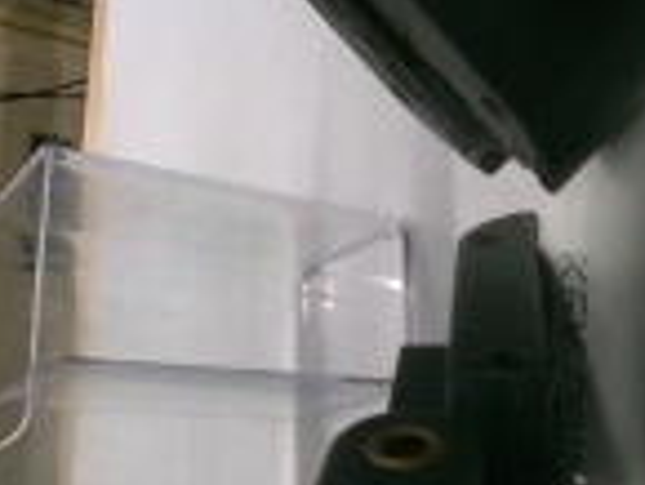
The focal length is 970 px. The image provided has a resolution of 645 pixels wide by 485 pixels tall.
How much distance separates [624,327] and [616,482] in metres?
0.015

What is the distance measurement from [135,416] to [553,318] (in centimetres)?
12.1

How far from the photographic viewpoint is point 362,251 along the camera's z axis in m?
0.233

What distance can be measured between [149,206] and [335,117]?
0.094 meters

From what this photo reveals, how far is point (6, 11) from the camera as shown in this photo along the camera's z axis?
5.512ft

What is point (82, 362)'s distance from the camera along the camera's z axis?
19.0 cm

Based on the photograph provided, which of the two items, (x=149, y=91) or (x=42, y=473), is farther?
(x=149, y=91)

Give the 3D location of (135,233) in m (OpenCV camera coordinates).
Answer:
(-0.036, -0.002, 0.203)

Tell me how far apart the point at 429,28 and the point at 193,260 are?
14.0cm

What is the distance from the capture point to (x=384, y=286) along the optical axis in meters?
0.234

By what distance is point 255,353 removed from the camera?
0.687 ft

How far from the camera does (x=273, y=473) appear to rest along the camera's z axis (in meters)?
0.204

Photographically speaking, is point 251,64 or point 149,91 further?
point 149,91

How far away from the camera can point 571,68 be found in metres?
0.073

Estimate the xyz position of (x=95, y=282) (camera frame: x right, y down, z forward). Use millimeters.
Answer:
(-42, 8, 196)

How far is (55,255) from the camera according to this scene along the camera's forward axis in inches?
7.62

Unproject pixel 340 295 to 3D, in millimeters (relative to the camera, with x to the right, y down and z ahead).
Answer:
(5, 12, 225)

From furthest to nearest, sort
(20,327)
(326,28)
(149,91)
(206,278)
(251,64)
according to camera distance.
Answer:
(149,91), (251,64), (326,28), (20,327), (206,278)

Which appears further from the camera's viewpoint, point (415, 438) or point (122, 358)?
point (122, 358)

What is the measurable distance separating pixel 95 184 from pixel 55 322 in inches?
1.15

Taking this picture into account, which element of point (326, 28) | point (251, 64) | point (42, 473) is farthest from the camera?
point (251, 64)

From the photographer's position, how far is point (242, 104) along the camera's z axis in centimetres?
35.0

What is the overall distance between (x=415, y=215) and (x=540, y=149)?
0.167 m
